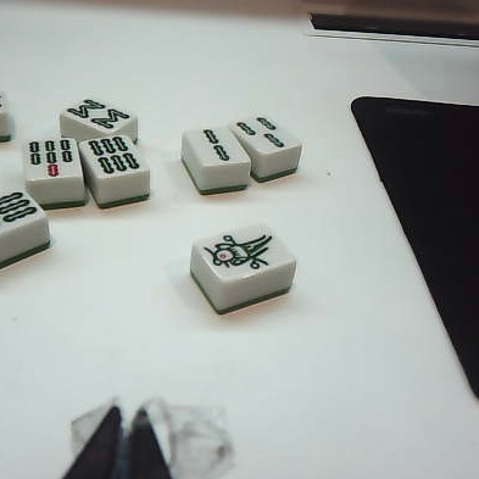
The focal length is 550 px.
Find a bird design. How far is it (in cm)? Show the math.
Pixel: (226, 256)
Edge pixels: (209, 251), (265, 251)
Span in the image = 265 - 209 = 56 px
True span ~ 2.8 cm
Distance = focal length * true span / span in the image = 550 * 2.8 / 56 = 27.5 cm
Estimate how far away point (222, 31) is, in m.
0.563
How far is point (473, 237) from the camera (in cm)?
32.3
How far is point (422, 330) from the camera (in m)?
0.267
